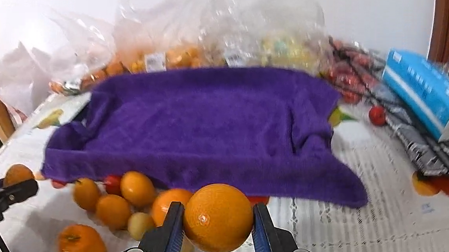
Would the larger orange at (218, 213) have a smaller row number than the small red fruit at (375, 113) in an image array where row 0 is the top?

no

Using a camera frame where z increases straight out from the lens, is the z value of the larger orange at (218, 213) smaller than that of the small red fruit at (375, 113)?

yes

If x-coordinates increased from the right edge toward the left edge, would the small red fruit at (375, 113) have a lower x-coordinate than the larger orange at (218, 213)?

yes

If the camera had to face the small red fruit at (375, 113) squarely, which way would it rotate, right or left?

right

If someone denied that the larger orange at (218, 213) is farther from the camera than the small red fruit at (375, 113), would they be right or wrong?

right

